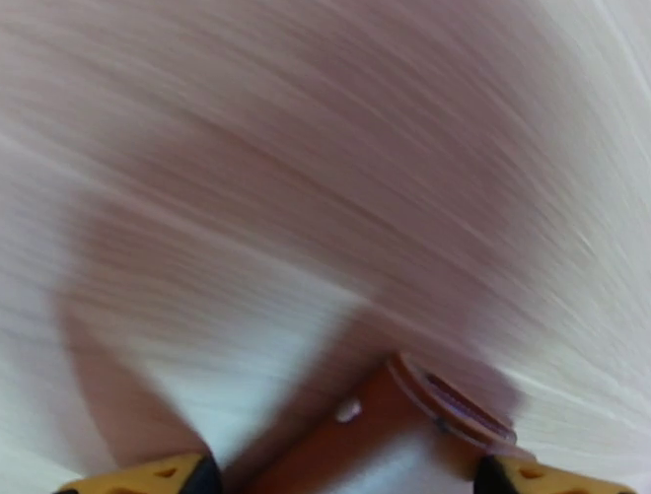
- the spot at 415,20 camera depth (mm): 61
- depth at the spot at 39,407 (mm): 69
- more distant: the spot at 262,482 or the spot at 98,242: spot at 262,482
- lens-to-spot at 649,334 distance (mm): 128
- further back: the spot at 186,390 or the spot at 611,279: spot at 611,279
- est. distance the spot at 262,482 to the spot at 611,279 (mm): 115
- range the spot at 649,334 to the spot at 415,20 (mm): 155
